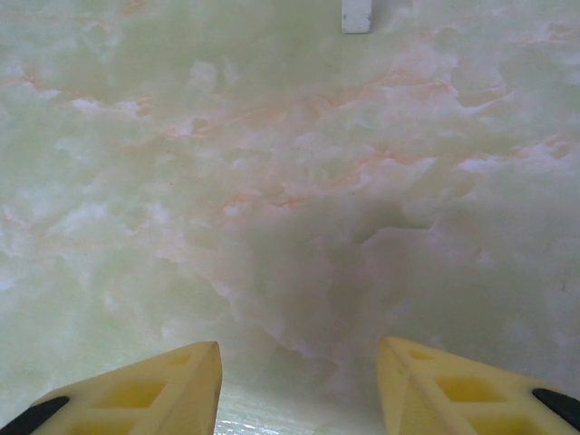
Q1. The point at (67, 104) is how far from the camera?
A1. 0.168 meters

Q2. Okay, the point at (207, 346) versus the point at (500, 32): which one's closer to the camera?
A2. the point at (207, 346)

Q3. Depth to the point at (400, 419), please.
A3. 0.075 meters

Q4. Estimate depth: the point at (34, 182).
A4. 0.162 meters

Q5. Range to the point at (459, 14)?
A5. 0.151 meters

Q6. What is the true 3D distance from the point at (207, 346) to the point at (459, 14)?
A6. 0.165 meters

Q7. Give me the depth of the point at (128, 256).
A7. 0.149 meters

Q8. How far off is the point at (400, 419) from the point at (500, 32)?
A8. 0.155 meters

